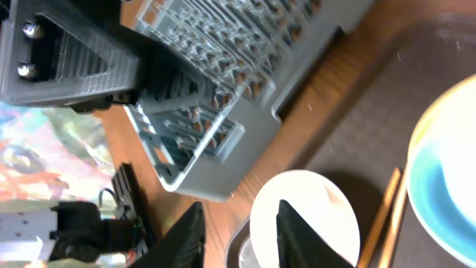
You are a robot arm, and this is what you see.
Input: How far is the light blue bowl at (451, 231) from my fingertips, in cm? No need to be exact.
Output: 20
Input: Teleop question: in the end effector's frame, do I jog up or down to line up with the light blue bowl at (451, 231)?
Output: down
